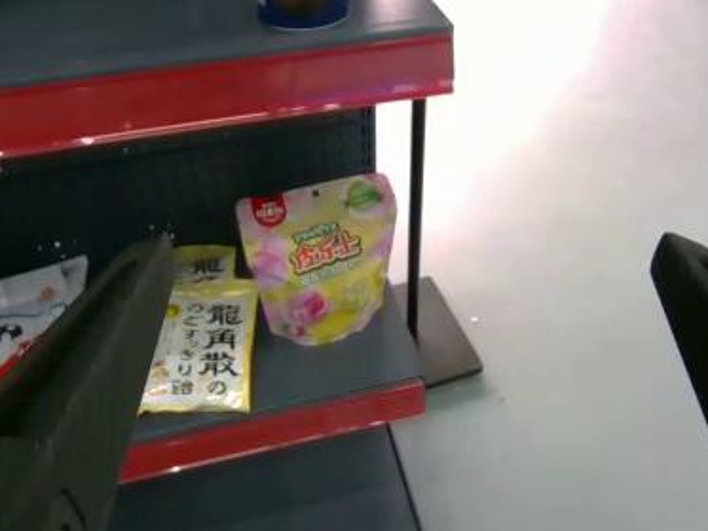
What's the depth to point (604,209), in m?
1.904 metres
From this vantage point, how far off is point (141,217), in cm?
86.8 centimetres
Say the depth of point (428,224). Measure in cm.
184.9 centimetres
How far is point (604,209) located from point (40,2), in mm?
1731 millimetres
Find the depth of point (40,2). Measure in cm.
49.8 centimetres
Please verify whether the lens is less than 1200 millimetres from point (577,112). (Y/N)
N
